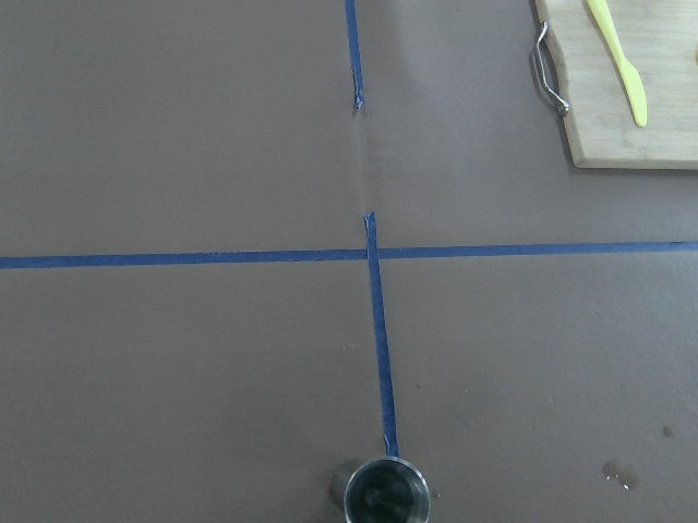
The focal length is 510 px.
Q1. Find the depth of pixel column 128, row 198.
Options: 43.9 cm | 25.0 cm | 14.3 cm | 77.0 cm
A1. 43.9 cm

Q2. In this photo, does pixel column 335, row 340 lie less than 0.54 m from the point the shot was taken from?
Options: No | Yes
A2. Yes

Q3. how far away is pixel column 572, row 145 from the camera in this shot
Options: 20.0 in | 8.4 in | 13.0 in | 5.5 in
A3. 20.0 in

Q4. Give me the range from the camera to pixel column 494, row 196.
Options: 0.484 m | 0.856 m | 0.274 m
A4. 0.484 m

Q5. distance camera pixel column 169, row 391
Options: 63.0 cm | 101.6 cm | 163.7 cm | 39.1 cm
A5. 39.1 cm

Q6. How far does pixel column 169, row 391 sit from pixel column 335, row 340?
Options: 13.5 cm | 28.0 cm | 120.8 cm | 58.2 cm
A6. 13.5 cm

